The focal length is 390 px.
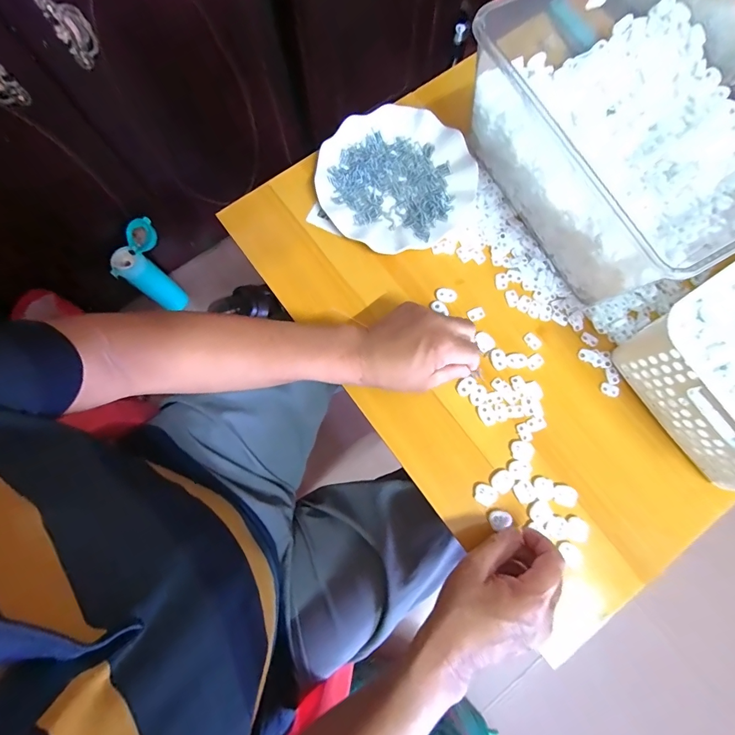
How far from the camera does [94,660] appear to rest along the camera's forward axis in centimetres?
20.6

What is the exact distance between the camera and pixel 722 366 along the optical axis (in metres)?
0.39

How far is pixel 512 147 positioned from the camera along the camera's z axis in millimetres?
406

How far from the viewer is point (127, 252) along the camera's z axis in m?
0.76

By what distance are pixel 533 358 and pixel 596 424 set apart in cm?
9.4

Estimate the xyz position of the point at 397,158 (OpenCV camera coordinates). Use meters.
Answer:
(0.036, -0.254, 0.478)

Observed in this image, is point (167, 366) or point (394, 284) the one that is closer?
point (167, 366)

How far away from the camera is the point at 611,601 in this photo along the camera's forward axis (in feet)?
1.23

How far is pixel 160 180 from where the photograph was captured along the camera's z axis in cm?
75.5

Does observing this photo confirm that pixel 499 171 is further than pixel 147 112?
No

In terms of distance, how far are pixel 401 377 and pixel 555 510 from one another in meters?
0.21

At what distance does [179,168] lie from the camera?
75.6 cm

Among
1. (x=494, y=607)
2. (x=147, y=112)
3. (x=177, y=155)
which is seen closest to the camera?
(x=494, y=607)

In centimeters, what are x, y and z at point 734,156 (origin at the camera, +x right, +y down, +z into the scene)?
(41.4, -23.8, 44.4)

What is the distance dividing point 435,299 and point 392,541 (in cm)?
27.6

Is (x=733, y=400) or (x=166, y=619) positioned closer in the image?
(x=166, y=619)

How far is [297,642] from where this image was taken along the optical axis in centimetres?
43.2

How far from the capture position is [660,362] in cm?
36.1

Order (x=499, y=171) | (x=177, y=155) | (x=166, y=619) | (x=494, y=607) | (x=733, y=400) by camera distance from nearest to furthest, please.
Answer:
(x=166, y=619) → (x=494, y=607) → (x=733, y=400) → (x=499, y=171) → (x=177, y=155)

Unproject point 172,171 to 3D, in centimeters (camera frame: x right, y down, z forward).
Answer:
(-37.3, -37.4, 75.4)

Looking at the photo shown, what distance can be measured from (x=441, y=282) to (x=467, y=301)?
0.117 feet

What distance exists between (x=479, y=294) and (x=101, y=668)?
0.44 metres

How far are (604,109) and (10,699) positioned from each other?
694mm
